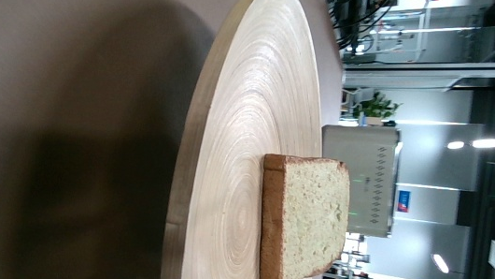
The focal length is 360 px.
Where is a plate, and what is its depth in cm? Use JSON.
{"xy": [225, 188], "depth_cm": 23.3}
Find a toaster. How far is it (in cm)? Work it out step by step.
Location: (364, 179)
Endpoints: (361, 126), (361, 234)
Span in pixels = 234 − 126 = 108 px
Real span ≈ 23.8 cm
Distance from the camera = focal length × real span ÷ span in pixels = 360 × 23.8 ÷ 108 = 79.3 cm
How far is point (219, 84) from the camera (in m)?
0.143
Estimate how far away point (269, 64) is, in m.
0.246
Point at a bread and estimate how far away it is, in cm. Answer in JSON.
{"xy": [308, 224], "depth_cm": 31.3}
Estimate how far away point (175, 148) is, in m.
0.241
